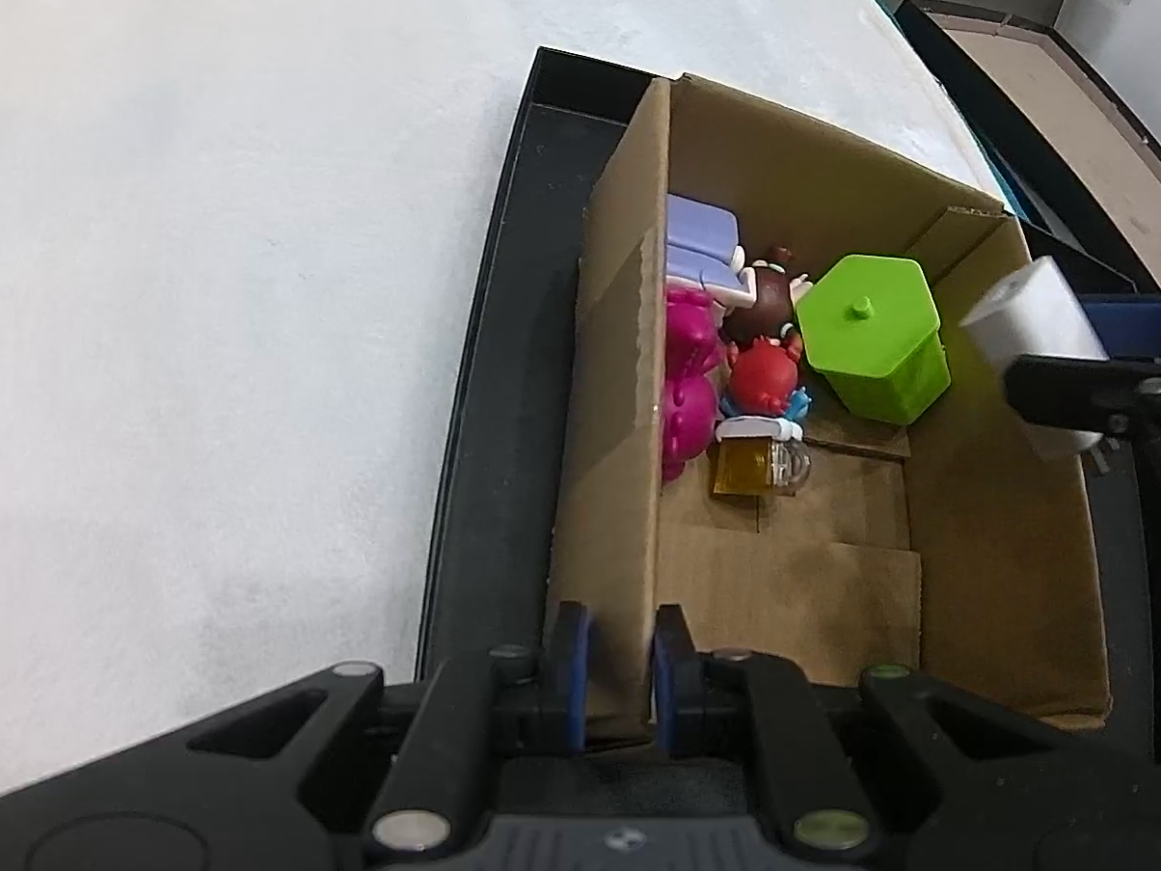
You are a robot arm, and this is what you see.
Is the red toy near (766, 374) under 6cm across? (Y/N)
Y

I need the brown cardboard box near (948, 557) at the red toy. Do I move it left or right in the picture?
left

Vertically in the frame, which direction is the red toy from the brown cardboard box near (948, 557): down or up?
up

